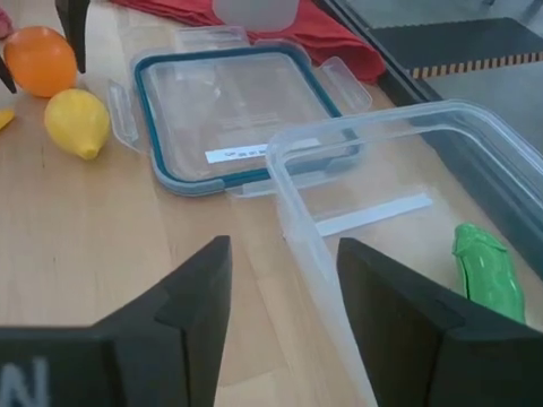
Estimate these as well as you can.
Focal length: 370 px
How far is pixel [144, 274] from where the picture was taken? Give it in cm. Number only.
22.1
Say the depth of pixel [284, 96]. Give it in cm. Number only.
34.0
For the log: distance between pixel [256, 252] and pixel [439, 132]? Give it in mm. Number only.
160
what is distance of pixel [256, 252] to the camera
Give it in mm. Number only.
243
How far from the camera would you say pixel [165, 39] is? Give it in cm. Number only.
37.8
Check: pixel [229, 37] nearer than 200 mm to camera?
No.
